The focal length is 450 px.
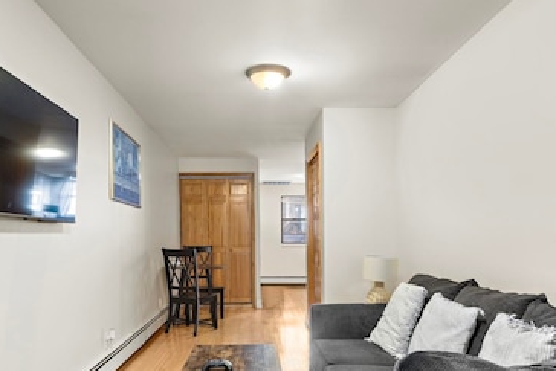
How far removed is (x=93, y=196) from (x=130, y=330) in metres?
1.49

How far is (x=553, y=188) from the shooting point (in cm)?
217

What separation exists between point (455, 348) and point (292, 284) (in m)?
8.12

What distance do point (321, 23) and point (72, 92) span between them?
64.9 inches

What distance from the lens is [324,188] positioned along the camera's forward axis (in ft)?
14.9

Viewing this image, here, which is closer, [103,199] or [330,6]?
[330,6]

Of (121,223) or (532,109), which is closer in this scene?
(532,109)

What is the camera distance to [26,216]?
2.19 meters

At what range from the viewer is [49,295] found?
2.53 metres

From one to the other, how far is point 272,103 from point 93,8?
83.6 inches

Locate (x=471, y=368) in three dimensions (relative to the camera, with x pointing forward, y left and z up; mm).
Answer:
(1003, -440, -421)

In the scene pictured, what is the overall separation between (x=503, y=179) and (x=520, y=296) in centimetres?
79

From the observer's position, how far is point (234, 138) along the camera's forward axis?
5.95 metres

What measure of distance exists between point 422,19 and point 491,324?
1.81m

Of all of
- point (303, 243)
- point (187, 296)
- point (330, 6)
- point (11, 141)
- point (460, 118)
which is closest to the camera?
point (11, 141)

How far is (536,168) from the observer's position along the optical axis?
7.57ft

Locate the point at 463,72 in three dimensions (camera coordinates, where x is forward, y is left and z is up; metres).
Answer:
(3.20, -1.24, 0.74)

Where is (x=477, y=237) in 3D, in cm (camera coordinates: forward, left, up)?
(290, -126, -34)

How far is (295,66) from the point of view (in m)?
3.51

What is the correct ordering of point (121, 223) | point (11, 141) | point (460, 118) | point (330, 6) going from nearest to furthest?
point (11, 141) → point (330, 6) → point (460, 118) → point (121, 223)

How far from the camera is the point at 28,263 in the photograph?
2305 mm

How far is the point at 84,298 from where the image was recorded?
3.05 m

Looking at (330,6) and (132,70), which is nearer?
(330,6)
